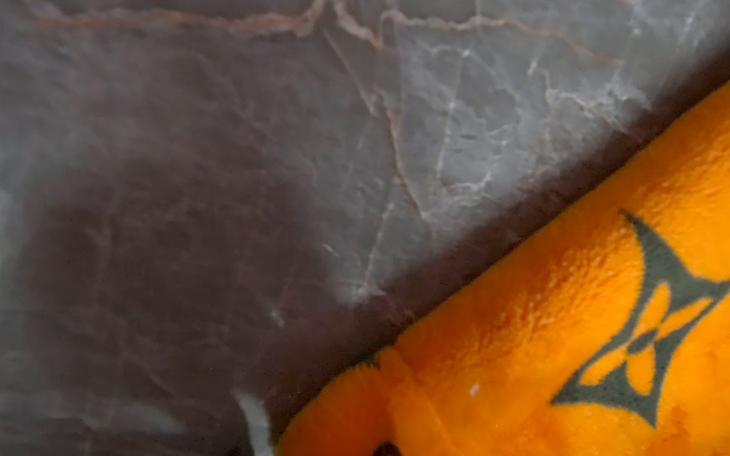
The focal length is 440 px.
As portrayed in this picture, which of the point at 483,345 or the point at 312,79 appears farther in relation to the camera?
the point at 483,345

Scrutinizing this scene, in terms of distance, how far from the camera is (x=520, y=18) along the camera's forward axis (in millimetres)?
87

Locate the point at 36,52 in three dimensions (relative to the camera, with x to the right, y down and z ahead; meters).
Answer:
(-0.045, -0.023, 0.055)

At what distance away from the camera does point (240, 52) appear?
67mm

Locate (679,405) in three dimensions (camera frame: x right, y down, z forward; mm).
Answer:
(91, 48, 143)

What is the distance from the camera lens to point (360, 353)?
3.99 inches

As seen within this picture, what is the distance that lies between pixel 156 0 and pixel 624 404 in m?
0.140

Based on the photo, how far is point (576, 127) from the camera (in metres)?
0.104

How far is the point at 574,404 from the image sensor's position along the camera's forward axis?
4.56 inches

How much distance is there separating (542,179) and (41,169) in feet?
0.323

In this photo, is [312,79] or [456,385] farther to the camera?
[456,385]

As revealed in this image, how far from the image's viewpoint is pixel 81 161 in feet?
0.204

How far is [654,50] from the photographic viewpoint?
10.6cm

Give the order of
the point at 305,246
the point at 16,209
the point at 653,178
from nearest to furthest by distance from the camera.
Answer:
the point at 16,209, the point at 305,246, the point at 653,178

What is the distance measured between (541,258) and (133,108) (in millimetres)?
86

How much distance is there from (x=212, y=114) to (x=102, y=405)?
0.181 feet

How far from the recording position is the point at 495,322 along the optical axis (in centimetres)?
9.7

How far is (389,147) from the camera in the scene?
0.085 metres

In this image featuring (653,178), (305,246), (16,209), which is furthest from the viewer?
(653,178)

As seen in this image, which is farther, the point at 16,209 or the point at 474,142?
the point at 474,142

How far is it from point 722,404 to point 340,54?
0.162 m

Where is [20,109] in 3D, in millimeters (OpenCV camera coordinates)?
(-48, -16, 56)

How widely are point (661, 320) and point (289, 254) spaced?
0.310ft
